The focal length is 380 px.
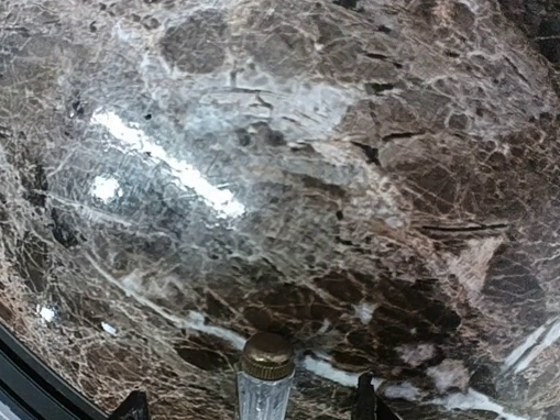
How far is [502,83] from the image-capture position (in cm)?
7.2

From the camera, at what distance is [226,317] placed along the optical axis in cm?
9.8

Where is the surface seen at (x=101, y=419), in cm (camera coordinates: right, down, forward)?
(-6.9, 8.2, 12.0)

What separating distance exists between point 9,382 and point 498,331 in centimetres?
19.1

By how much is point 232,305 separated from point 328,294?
0.083 feet

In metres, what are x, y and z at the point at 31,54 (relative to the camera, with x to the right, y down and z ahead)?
(-0.071, -0.046, 0.087)

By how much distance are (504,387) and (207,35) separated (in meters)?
0.13

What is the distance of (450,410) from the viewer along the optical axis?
0.313 ft

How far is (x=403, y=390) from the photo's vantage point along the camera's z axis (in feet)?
0.31

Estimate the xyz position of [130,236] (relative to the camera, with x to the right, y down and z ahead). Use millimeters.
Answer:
(-40, 7, 96)

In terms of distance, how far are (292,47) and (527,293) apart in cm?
8.4

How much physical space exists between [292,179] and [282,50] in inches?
1.16

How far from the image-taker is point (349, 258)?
0.09 meters

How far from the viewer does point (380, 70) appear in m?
0.08

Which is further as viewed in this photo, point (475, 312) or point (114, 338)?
point (114, 338)

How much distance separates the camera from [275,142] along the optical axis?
84 mm

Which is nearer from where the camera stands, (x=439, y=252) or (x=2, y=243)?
(x=439, y=252)

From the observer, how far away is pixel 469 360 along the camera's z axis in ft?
0.30

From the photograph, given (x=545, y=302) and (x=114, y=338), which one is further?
(x=114, y=338)

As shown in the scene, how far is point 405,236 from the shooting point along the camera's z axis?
0.09m

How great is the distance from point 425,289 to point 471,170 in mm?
31
